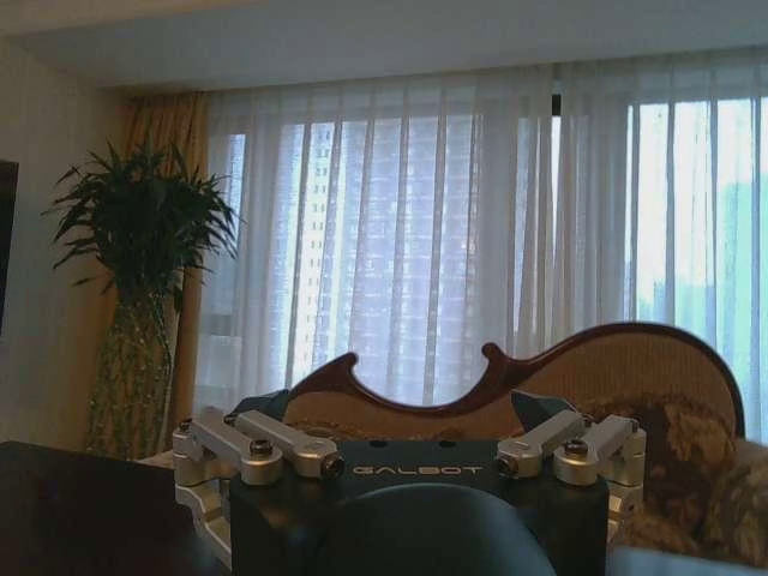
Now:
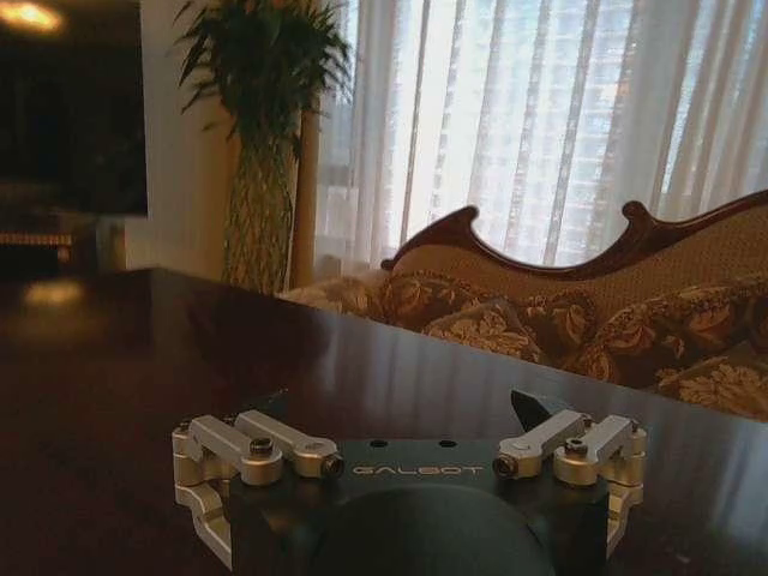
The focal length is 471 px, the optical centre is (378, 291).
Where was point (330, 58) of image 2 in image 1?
[215, 219]
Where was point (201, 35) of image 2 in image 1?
[82, 197]
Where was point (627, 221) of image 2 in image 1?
[487, 360]
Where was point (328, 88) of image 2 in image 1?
[212, 245]
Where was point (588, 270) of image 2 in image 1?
[461, 406]
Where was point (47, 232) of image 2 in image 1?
out of view
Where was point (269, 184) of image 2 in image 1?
[147, 337]
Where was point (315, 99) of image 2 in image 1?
[198, 255]
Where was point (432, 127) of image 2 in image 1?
[313, 280]
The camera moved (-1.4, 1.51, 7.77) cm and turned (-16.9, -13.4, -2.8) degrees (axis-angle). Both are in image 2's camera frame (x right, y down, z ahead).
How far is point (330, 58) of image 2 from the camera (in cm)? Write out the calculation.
Same point in image 1: (215, 219)
Lens distortion: small
With the camera's turn undone = (215, 219) rotated by (16.9, 13.4, 2.8) degrees = (330, 67)
Disparity in y = 67 - 58 = 9 px, too small to triangulate
Depth: about 207.4 cm
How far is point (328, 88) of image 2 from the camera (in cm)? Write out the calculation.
Same point in image 1: (212, 245)
Lens distortion: small
With the camera's turn undone = (212, 245) rotated by (16.9, 13.4, 2.8) degrees = (327, 96)
Disparity in y = 96 - 88 = 8 px, too small to triangulate
Depth: about 219.6 cm
